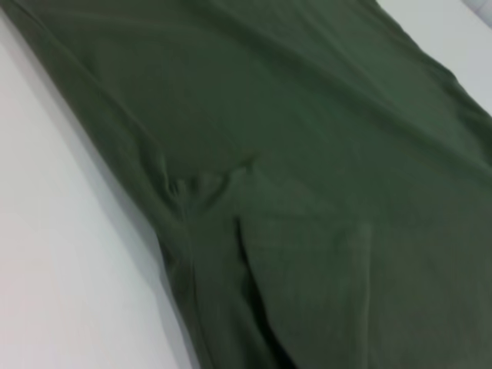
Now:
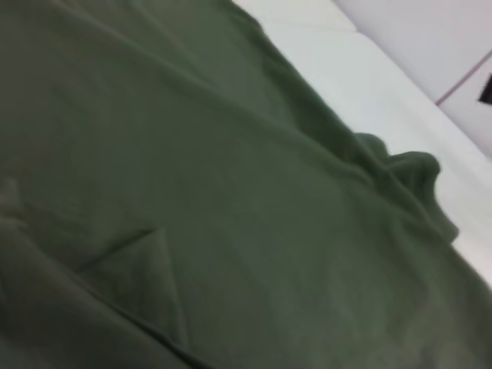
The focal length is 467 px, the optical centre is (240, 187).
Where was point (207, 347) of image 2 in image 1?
[424, 352]
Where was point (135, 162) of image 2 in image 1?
[357, 186]
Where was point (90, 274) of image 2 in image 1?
[330, 270]
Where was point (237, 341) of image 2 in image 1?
[449, 354]
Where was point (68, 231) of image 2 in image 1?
[312, 233]
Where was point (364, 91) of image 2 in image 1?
out of view
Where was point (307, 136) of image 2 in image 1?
out of view
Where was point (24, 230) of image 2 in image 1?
[284, 227]
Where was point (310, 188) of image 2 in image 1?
out of view
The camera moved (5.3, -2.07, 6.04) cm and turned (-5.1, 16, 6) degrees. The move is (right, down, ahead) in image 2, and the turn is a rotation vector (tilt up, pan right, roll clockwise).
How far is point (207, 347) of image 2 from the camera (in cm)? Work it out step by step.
Match in image 1: (424, 352)
Lens distortion: small
Corrected for the turn = (424, 352) rotated by (5.1, -16, -6) degrees = (295, 285)
Parallax in x = 295 - 207 = 88 px
Pixels from centre = 295 - 240 = 55 px
Depth = (focal length · move right - pixels from centre · move ahead) / parallax = (467 · 5.3 - 55 · 6.04) / 88 = (2475.1 - 332.2) / 88 = 2142.9 / 88 = 24.4 cm
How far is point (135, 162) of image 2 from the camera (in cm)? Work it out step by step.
Match in image 1: (357, 186)
Lens distortion: small
Corrected for the turn = (357, 186) rotated by (5.1, -16, -6) degrees = (222, 140)
Parallax in x = 222 - 135 = 87 px
Pixels from centre = 222 - 240 = -18 px
Depth = (focal length · move right - pixels from centre · move ahead) / parallax = (467 · 5.3 - (-18) · 6.04) / 87 = (2475.1 - (-108.72)) / 87 = 2583.82 / 87 = 29.7 cm
